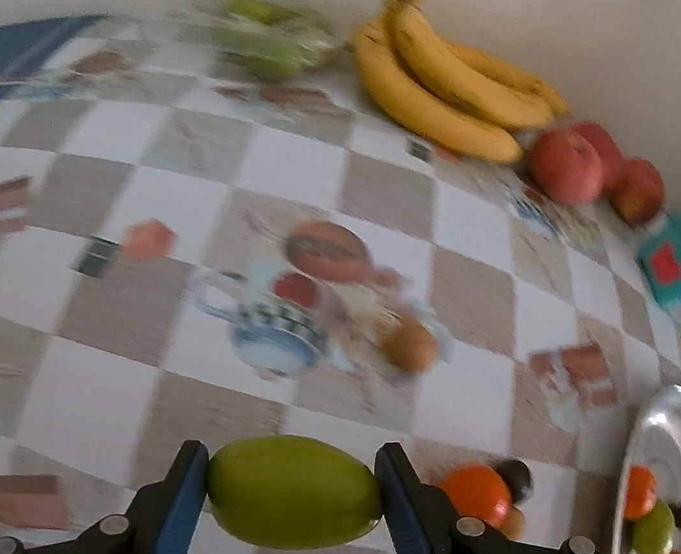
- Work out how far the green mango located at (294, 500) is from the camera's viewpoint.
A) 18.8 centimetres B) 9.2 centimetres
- B
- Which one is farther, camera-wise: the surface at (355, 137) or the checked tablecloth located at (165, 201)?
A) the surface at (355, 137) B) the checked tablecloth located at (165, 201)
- A
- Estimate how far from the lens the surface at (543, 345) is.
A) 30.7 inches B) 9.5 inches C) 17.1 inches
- B
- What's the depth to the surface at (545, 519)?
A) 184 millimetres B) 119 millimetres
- A
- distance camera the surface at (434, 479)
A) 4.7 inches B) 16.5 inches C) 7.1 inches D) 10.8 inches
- C
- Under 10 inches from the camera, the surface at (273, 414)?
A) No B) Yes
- B
